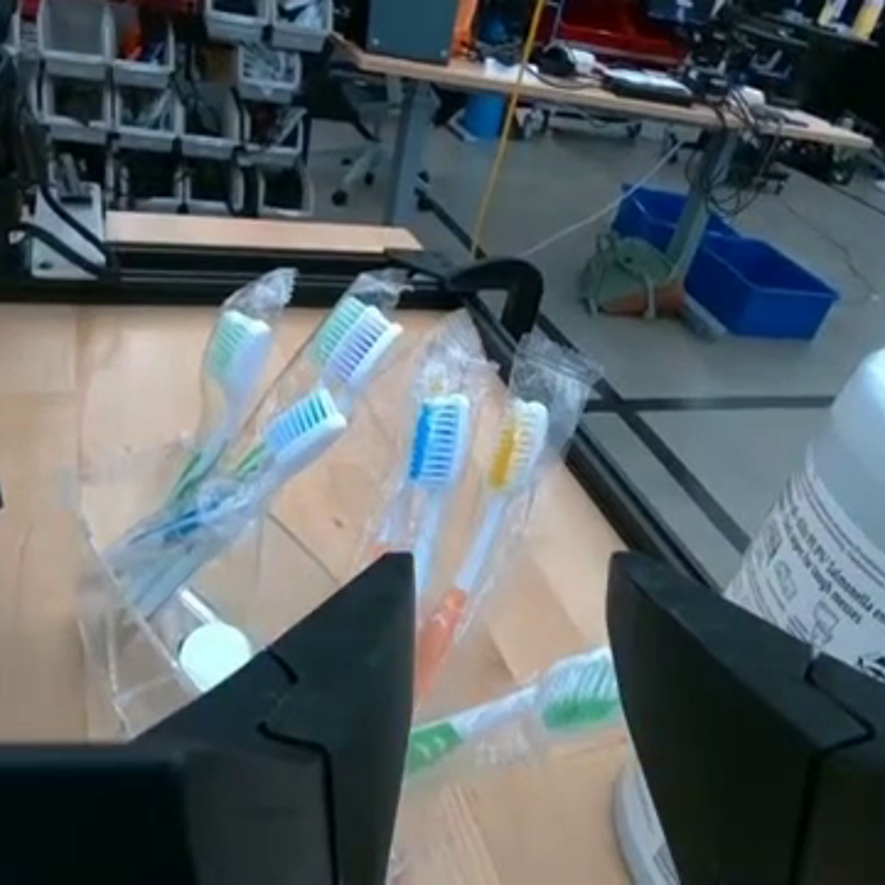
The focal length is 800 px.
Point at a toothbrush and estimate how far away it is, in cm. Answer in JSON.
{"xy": [564, 704], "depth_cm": 18.1}
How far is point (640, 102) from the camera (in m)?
2.337
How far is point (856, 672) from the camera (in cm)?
7.1
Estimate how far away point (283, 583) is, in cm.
39.7
